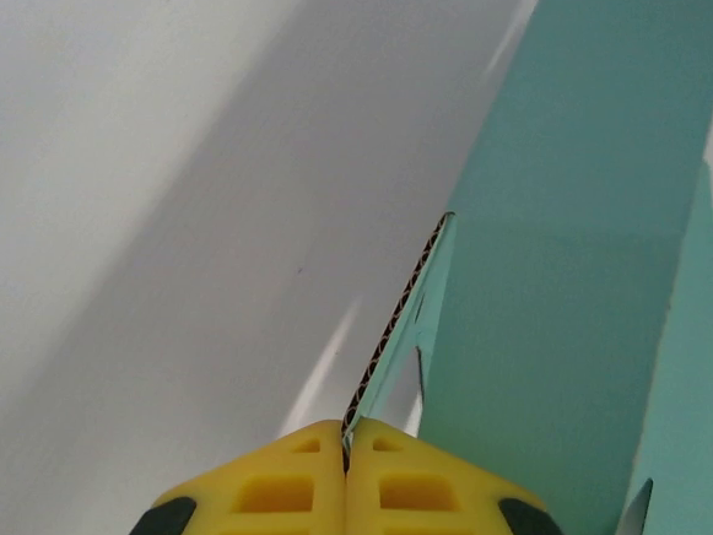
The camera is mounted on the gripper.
Input: Would you say the spot at (322,448) lies more than 0.2 meters from where the camera is? (yes/no)
Output: No.
Input: Camera distance of the spot at (208,438)? Give it in m. Round it.
Output: Approx. 0.21 meters.
Input: Find the depth of the spot at (60,404). Give it in m. Round it.
Output: Approx. 0.20 meters.
Input: Depth to the spot at (403,500), please. Give it in m. Round it.
Output: Approx. 0.07 meters.
Input: Where along the depth axis is the spot at (356,365), counting from the camera? Give it in m. Round it.
Output: Approx. 0.22 meters.
Input: The spot at (452,47) is how far from the camera? Give it in m. Round it.
Output: Approx. 0.27 meters.
Input: Estimate the distance between the camera and the spot at (54,1). Give it in m. Round it.
Output: Approx. 0.24 meters.
Input: Determine the distance from the spot at (208,438) to the spot at (60,404). Give it in m. Round it.
Output: Approx. 0.06 meters.
